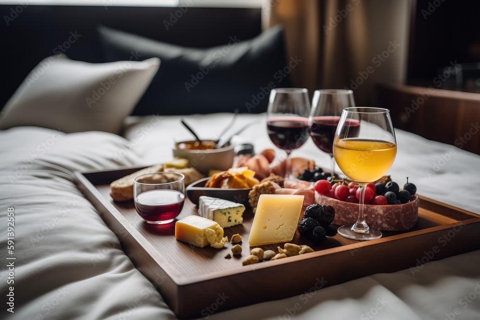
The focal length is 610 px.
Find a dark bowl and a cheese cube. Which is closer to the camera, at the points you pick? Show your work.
Dark bowl: at (216, 193), depth ≈ 98.9 cm
Cheese cube: at (275, 219), depth ≈ 85.3 cm
Comparison: 85.3 < 98.9
Answer: cheese cube
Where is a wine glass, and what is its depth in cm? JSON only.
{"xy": [364, 156], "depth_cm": 85.3}
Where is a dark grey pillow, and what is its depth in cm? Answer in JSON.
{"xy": [206, 73], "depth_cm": 198.9}
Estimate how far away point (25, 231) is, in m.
0.88
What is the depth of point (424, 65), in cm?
248.2
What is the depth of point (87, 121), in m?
1.68
